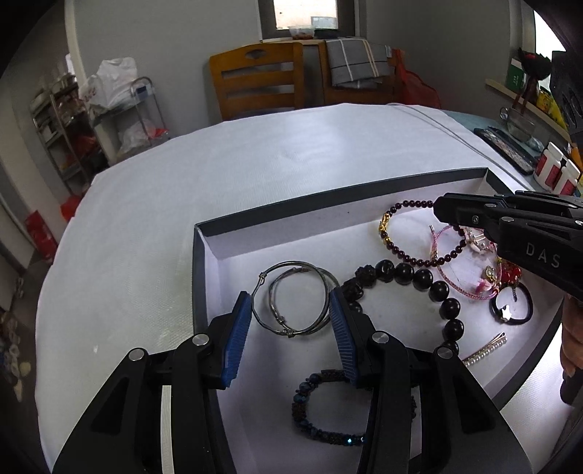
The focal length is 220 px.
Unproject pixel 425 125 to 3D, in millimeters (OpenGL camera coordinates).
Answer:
(247, 212, -319)

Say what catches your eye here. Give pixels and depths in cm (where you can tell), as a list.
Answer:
- hair clip (485, 352)
- pink cord bracelet (459, 284)
- white tablecloth (219, 175): 24.6 cm
- black hair tie (510, 310)
- grey box (328, 199): 15.1 cm
- dark red bead bracelet (406, 257)

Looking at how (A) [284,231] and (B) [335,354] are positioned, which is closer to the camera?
(B) [335,354]

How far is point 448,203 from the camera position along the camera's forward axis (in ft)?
0.411

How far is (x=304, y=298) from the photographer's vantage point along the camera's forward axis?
143 mm

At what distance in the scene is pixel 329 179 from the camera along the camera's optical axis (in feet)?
0.735

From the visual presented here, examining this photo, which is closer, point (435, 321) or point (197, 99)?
point (435, 321)

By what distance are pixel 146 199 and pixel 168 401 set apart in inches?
9.00

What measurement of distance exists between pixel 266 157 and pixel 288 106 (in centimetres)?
81.3

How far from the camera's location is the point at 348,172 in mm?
230

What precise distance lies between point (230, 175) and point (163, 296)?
153 mm

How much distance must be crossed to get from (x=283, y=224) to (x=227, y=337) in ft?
0.306

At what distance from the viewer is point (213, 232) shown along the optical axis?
0.145 metres

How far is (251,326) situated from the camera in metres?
0.133

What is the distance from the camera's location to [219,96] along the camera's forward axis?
0.833 meters

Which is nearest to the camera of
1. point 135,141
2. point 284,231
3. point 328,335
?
point 328,335

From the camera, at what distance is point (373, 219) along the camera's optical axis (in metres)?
0.178

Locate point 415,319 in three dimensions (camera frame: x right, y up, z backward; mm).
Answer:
(81, -51, -124)
